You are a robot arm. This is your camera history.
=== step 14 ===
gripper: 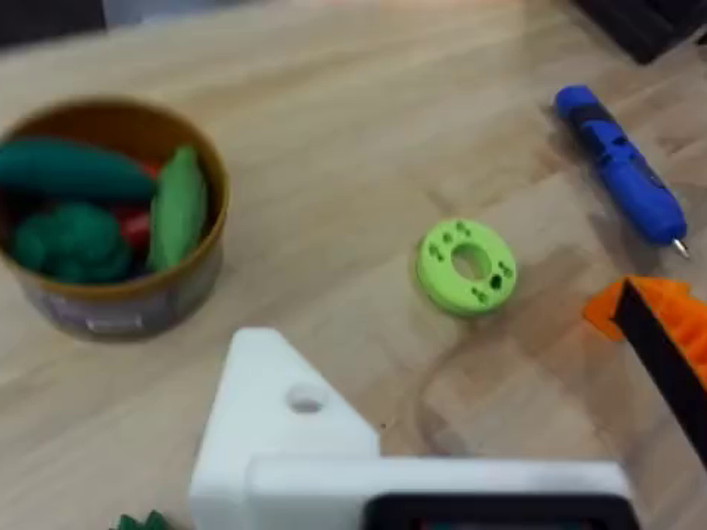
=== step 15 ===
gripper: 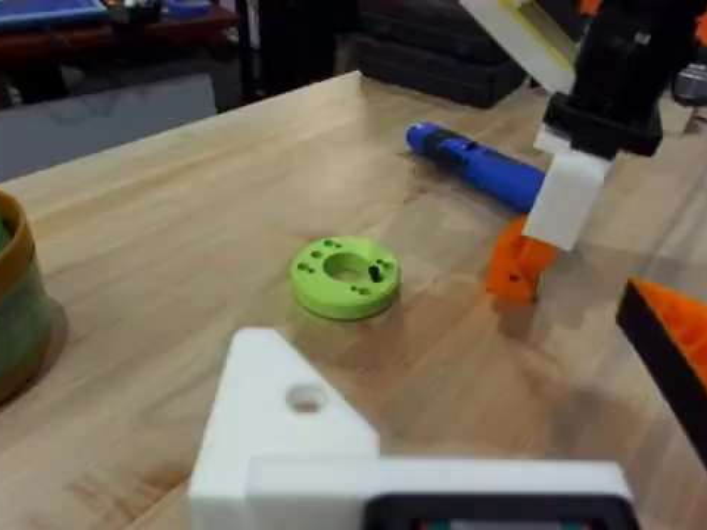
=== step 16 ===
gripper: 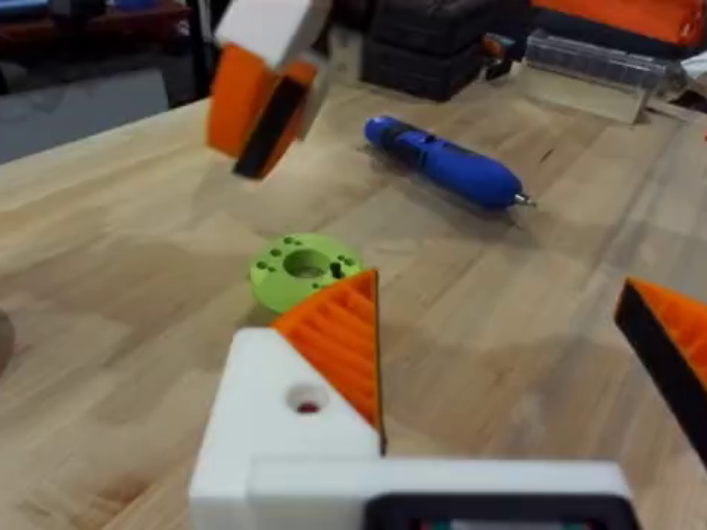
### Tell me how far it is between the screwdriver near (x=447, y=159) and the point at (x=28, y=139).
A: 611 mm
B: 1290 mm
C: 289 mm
B: 1290 mm

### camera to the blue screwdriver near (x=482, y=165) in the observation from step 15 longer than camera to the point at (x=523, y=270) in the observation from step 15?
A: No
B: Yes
B: Yes

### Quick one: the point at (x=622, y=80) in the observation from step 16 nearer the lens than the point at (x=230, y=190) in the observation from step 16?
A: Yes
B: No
B: No

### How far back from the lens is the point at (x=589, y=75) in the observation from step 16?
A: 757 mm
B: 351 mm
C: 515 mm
A: 757 mm

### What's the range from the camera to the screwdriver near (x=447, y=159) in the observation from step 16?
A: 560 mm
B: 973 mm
A: 560 mm

